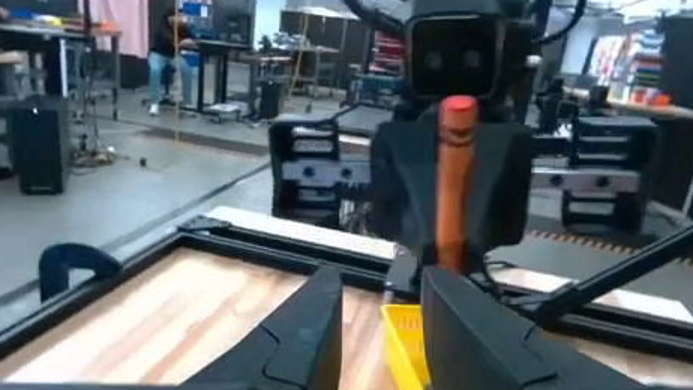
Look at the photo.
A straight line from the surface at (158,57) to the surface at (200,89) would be 53.3 cm long.
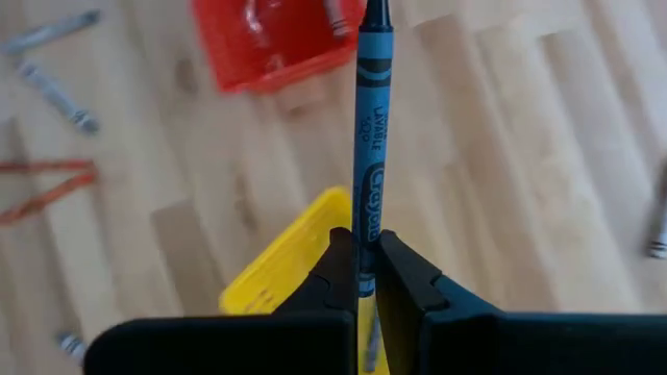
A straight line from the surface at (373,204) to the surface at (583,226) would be 25.8 cm long.
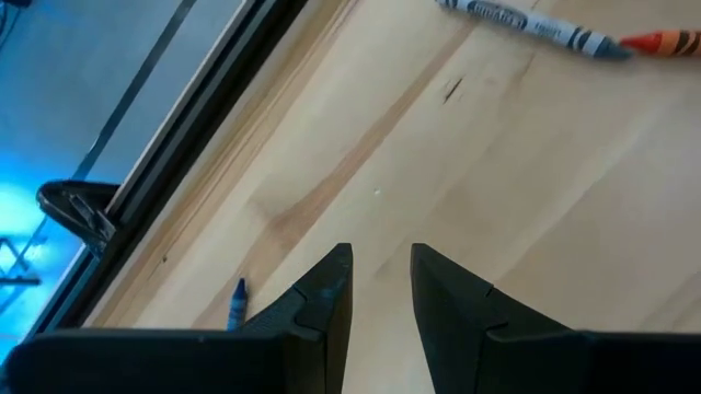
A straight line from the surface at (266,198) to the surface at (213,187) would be 4.3 cm long.
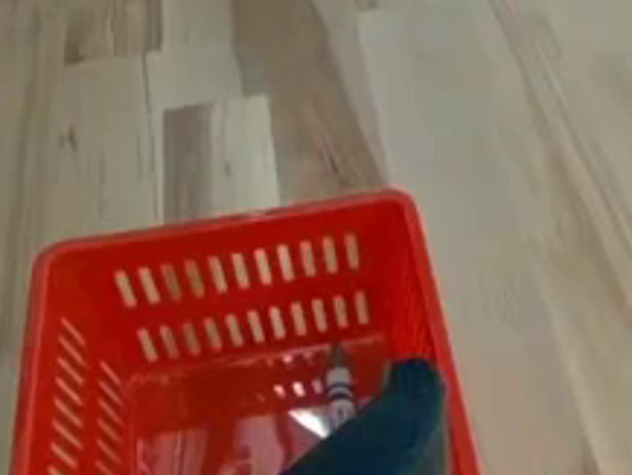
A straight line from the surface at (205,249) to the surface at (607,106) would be 18.9 cm long.
